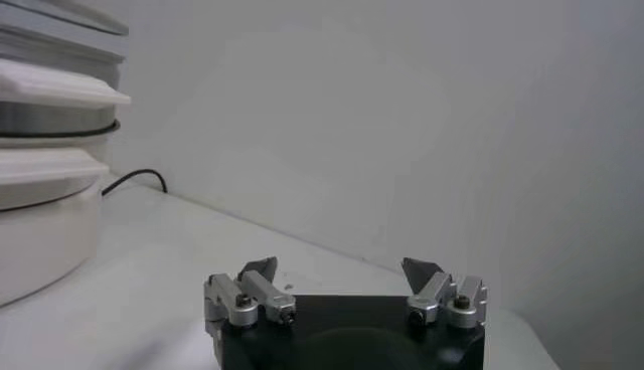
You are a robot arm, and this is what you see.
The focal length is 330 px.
**Question:** How far is the spot at (70, 328) away from the spot at (503, 254)?
[A] 317 millimetres [B] 520 millimetres [C] 852 millimetres
**Answer:** [B] 520 millimetres

**Question:** Estimate the camera's range to the spot at (611, 35).
[A] 103 millimetres [B] 205 millimetres [C] 807 millimetres [D] 406 millimetres
**Answer:** [D] 406 millimetres

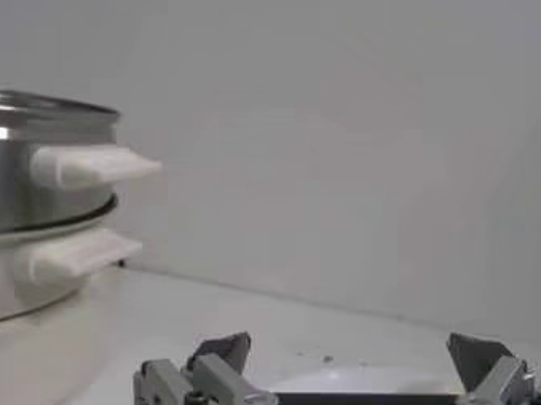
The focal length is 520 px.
**Question:** How far is the spot at (393, 114) away from the spot at (93, 329)?
[A] 673 millimetres [B] 400 millimetres [C] 1898 millimetres [D] 1130 millimetres
**Answer:** [B] 400 millimetres

**Question:** Estimate the camera's range to the spot at (393, 114).
[A] 616 millimetres [B] 332 millimetres
**Answer:** [A] 616 millimetres

